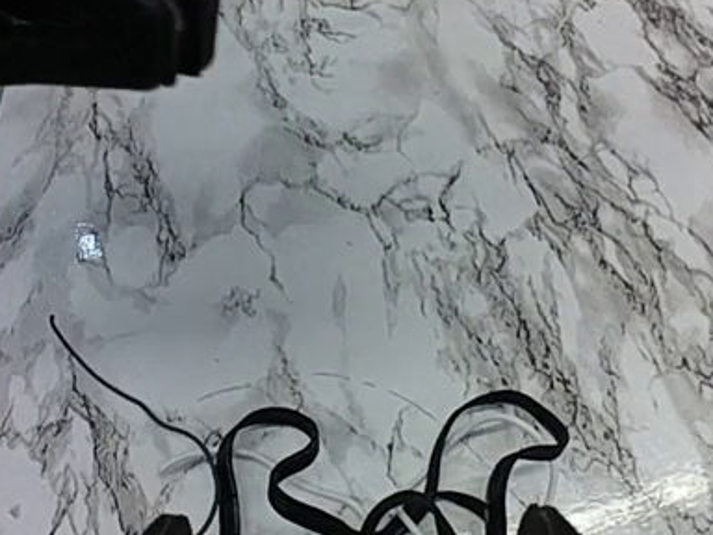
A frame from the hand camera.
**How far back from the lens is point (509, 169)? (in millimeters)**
282 millimeters

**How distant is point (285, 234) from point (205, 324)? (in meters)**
0.052 meters

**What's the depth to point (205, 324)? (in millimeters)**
263 millimeters

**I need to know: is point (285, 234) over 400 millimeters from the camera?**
no

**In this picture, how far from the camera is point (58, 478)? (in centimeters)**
23.7 centimeters

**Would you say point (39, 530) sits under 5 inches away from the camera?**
no

